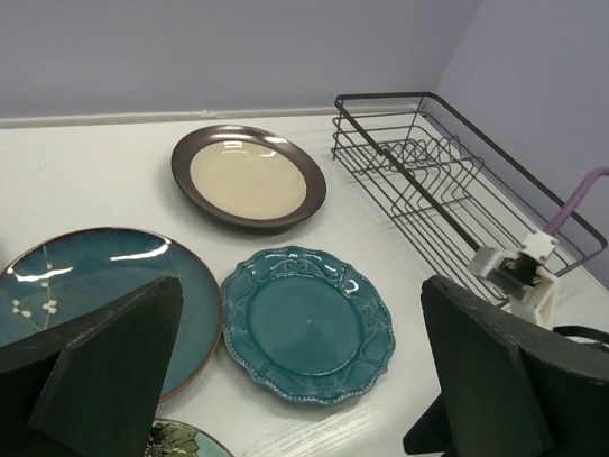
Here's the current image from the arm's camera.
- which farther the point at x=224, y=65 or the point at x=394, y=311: point at x=224, y=65
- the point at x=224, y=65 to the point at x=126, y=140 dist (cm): 20.8
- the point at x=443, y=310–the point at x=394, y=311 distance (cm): 44.7
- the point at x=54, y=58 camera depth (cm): 59.5
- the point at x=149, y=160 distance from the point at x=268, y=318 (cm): 29.8
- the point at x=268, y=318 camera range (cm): 49.0
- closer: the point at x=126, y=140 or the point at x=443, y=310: point at x=443, y=310
